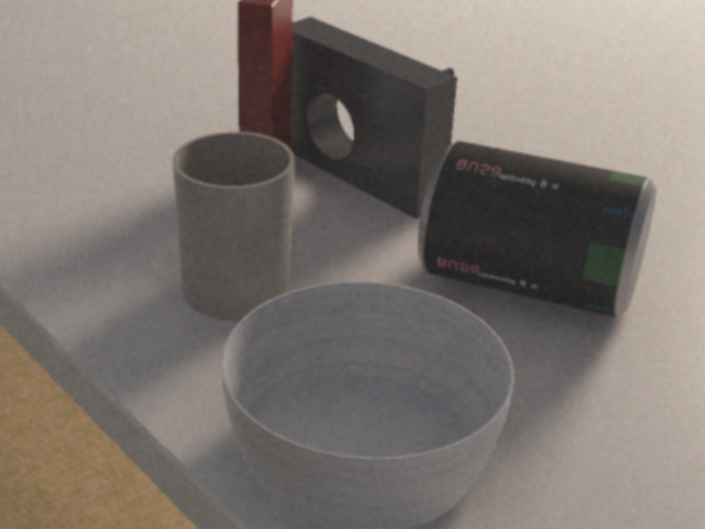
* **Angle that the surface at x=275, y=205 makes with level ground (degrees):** 89 deg
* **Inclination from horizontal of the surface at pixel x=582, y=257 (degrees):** 75 deg
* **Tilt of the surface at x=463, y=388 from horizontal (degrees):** 73 deg
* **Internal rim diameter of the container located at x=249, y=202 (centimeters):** 6 cm
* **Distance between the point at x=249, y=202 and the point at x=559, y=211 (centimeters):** 16 cm
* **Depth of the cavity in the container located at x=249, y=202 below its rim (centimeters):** 7 cm
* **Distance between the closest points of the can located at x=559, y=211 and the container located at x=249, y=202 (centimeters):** 7 cm
